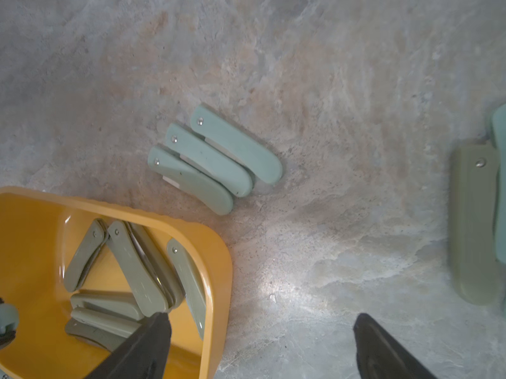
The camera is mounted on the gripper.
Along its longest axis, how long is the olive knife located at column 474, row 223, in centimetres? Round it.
I'd put the olive knife located at column 474, row 223 at 10 centimetres.
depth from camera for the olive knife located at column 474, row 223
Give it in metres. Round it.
About 0.14 metres.
